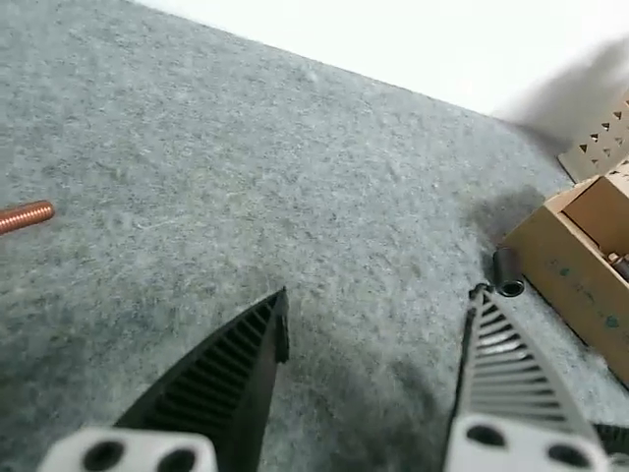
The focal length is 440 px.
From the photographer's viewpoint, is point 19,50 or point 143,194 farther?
point 19,50

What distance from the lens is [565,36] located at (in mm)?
474

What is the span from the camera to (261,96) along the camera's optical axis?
35.0 cm

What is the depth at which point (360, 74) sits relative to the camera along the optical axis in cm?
45.4

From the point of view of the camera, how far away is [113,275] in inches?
7.82

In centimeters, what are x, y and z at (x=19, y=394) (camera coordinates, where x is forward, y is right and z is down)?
(15.5, -10.3, 5.5)

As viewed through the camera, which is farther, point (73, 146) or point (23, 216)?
point (73, 146)

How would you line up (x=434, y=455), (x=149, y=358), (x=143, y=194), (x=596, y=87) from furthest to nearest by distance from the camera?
(x=596, y=87) > (x=143, y=194) > (x=434, y=455) > (x=149, y=358)

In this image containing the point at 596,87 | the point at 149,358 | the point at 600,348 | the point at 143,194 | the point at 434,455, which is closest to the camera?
the point at 149,358

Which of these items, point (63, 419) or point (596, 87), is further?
point (596, 87)

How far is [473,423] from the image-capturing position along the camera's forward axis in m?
0.080

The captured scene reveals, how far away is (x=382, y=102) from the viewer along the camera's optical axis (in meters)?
0.434

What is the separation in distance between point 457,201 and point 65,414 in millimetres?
314

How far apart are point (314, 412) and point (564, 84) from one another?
510 millimetres

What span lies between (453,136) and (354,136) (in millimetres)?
140

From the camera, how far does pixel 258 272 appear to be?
0.234 metres

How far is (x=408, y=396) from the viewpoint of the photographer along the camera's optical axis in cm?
22.2

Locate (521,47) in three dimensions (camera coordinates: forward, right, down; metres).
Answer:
(0.473, 0.220, -0.200)

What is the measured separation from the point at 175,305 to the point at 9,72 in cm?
17.5

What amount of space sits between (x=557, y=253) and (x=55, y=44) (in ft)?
1.206

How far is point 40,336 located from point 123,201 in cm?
8.1

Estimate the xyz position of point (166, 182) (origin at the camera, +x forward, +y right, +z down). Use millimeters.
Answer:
(249, -83, -30)

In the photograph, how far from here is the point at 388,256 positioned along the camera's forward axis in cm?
28.9
